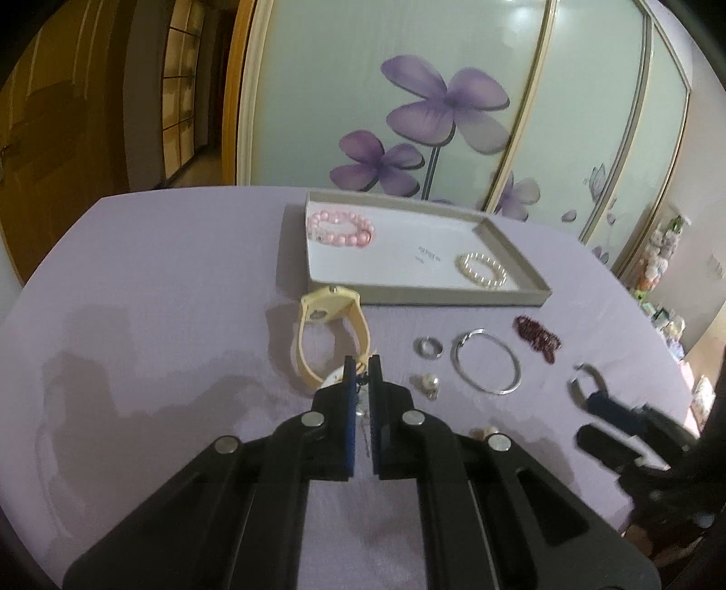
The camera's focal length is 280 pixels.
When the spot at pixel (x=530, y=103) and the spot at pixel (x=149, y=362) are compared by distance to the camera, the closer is the spot at pixel (x=149, y=362).
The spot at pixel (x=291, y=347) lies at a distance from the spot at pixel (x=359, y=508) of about 4.9 inches.
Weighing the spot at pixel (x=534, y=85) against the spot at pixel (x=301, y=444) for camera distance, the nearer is the spot at pixel (x=301, y=444).
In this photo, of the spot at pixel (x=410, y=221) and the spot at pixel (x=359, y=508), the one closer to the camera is the spot at pixel (x=359, y=508).
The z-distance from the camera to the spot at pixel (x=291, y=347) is 8.1 inches.
